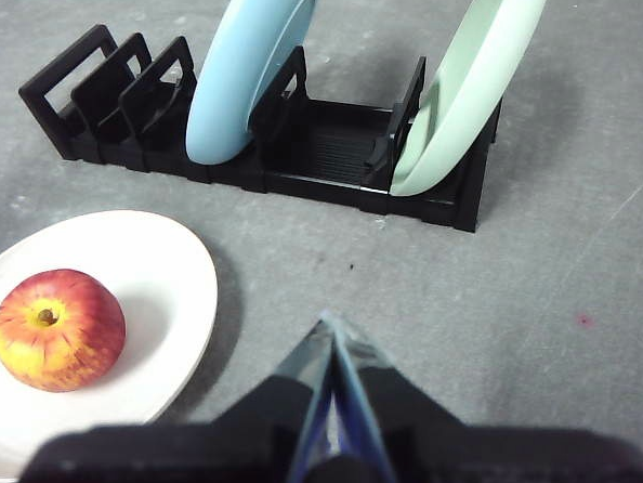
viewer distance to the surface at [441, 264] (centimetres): 35
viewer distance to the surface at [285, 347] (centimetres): 33
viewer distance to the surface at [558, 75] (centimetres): 47
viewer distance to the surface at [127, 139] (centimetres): 47
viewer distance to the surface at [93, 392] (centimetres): 32
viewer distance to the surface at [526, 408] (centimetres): 28
